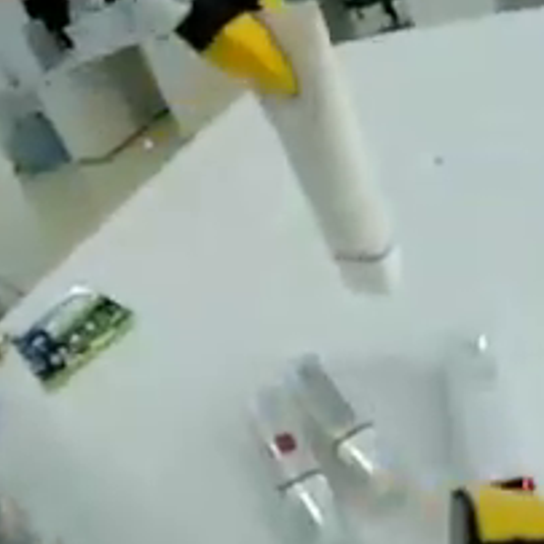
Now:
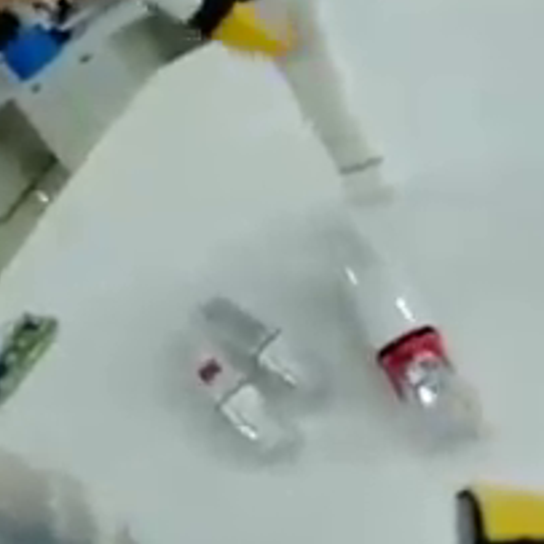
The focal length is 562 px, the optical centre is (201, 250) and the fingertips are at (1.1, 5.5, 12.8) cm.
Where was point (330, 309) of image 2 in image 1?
[424, 407]
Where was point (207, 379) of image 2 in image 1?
[281, 450]
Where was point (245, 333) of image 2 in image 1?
[331, 412]
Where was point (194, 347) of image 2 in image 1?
[273, 405]
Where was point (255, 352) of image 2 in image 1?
[338, 438]
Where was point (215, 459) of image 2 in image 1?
[266, 538]
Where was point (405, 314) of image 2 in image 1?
[508, 457]
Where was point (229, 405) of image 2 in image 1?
[298, 489]
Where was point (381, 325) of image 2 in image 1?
[480, 461]
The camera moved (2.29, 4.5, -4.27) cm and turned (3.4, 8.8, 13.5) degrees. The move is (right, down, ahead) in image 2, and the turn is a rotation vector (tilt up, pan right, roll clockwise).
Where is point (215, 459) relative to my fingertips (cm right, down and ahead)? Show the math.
In image 1: (266, 538)
Lens distortion: too large to triangulate
Depth ≈ 32.8 cm
Right of the camera ≈ 0.8 cm
Down from the camera ≈ 12.9 cm
From the fingertips = (right, down, depth) - fingertips = (0.8, 12.9, 32.8) - (1.1, 5.5, 12.8) = (-0.3, 7.4, 20.0) cm
Between the fingers? no
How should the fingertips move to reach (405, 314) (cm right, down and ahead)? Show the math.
In image 1: (508, 457)
Lens distortion: too large to triangulate
Depth ≈ 28.4 cm
Right of the camera ≈ 10.9 cm
Down from the camera ≈ 3.4 cm
From the fingertips = (right, down, depth) - fingertips = (10.9, 3.4, 28.4) - (1.1, 5.5, 12.8) = (9.8, -2.1, 15.6) cm
Between the fingers? no
